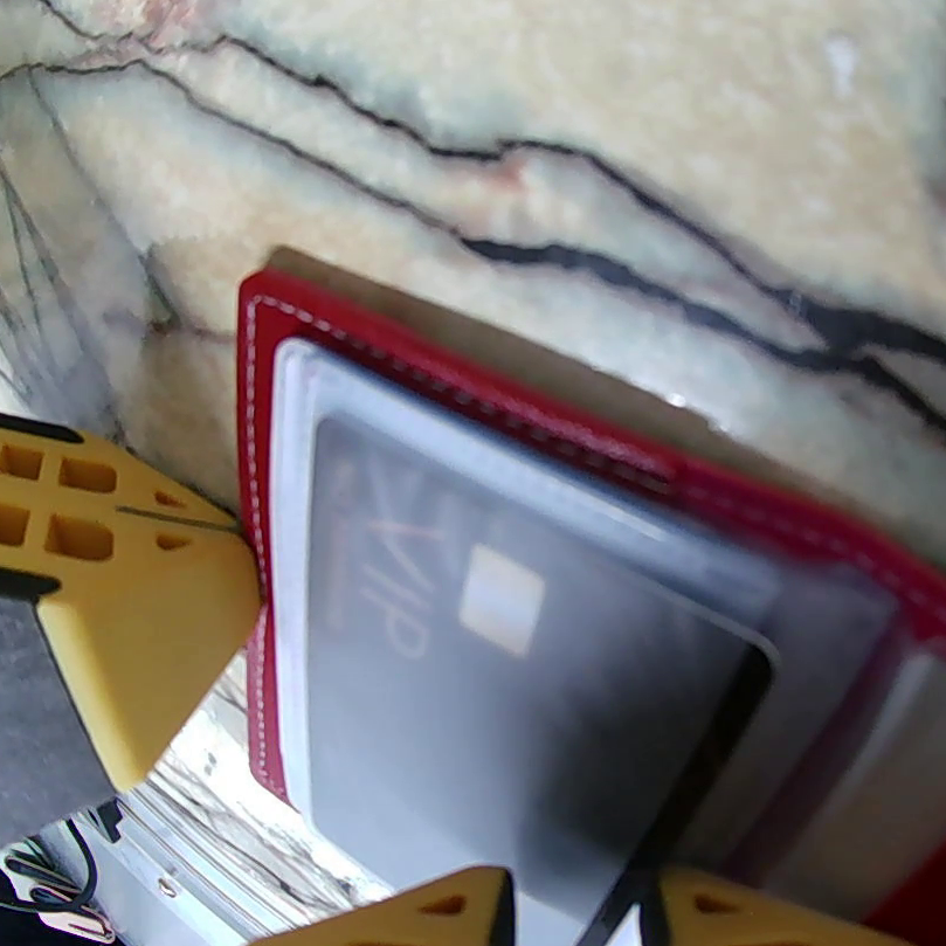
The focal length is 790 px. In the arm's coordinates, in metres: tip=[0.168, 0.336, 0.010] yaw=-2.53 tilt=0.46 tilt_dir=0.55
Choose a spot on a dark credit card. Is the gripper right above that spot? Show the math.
Dark credit card: pixel (496, 683)
Where the gripper would land: (602, 836)
Offset right in the image ~ -0.012 m
Offset up in the image ~ 0.024 m
Image right, in the arm's axes = (cos(yaw), sin(yaw)) = (cos(-2.53), sin(-2.53)) = (-0.819, -0.574)
Image up, in the arm's axes = (-sin(yaw), cos(yaw)) = (0.574, -0.819)
Move = offset right * image right + offset up * image up = -0.012 * (-0.819, -0.574) + 0.024 * (0.574, -0.819) = (0.024, -0.013) m
Target = tip + move = (0.168, 0.336) + (0.024, -0.013) = (0.192, 0.323) m
Distance to move = sqrt(0.024**2 + (-0.013)**2) = 0.027 m
Lined up (within 0.02 m)? 0.027 >= 0.02, so no
